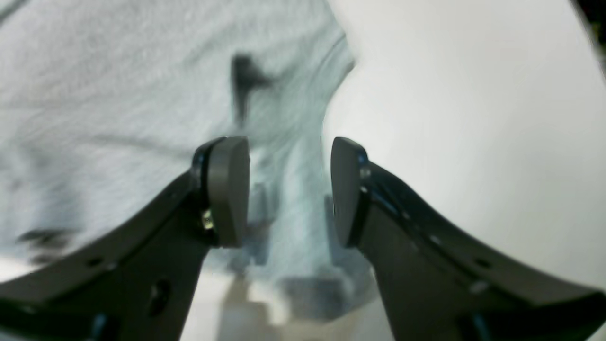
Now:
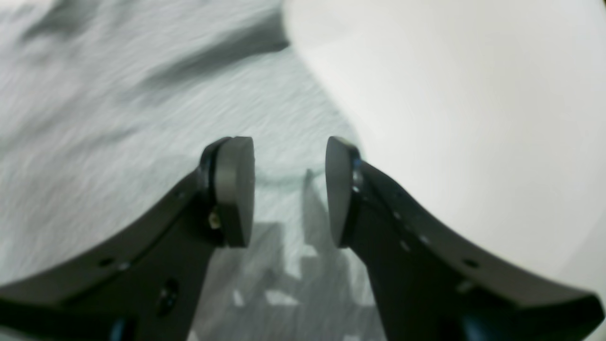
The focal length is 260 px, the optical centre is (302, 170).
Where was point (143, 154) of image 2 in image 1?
[105, 110]
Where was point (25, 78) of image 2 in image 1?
[9, 78]
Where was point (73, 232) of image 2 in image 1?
[55, 184]
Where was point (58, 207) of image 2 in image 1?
[41, 167]
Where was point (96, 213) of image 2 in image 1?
[72, 165]
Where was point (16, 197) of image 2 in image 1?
[8, 167]
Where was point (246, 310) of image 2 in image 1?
hidden
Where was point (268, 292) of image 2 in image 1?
hidden
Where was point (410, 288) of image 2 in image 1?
on the gripper
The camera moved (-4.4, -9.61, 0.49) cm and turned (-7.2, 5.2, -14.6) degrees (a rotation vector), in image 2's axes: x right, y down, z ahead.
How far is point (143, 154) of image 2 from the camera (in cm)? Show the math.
In image 1: (105, 110)
Lens distortion: small
Without the rotation = (105, 110) rotated by (7.2, -5.2, 14.6) degrees = (83, 10)
Shift in y = 10 - 154 = -144 px
Pixels from centre = 10 - 170 = -160 px
Depth = (focal length * move down - pixels from centre * move ahead) / shift = (260 * (-9.61) - (-160) * 0.49) / (-144) = (-2498.6 - (-78.4)) / (-144) = -2420.2 / (-144) = 16.8 cm
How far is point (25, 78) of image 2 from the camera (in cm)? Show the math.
In image 1: (9, 78)
Lens distortion: too large to triangulate
Depth by eye ≈ 16.0 cm
